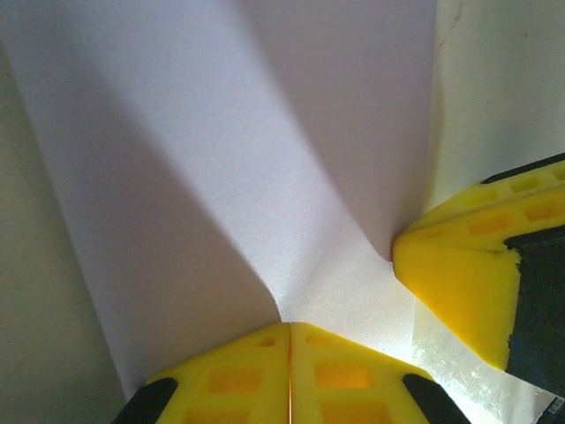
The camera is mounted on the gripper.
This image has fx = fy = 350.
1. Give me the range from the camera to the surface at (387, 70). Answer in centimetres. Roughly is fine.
That's 9 cm.
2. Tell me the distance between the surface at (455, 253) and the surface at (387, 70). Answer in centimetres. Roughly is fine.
Straight line: 5 cm.
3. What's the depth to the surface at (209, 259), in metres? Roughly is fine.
Maybe 0.07 m.
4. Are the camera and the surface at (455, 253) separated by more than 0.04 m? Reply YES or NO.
YES
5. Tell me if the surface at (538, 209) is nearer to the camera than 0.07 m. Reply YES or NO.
NO
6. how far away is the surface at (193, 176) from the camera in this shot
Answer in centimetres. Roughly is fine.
Somewhere near 7 cm.
